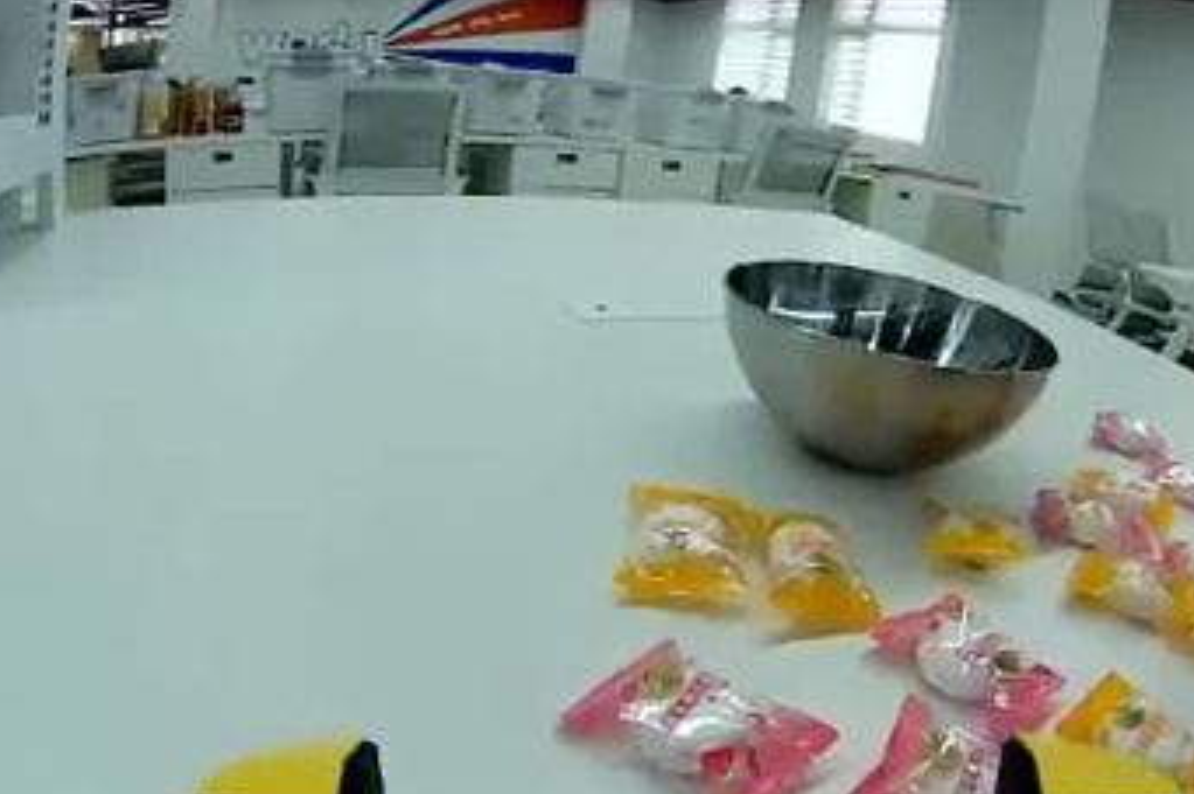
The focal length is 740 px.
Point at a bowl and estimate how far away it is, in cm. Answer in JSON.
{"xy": [891, 376], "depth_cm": 33.0}
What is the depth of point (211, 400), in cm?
37.1
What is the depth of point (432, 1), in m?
6.315
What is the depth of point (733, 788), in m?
0.190
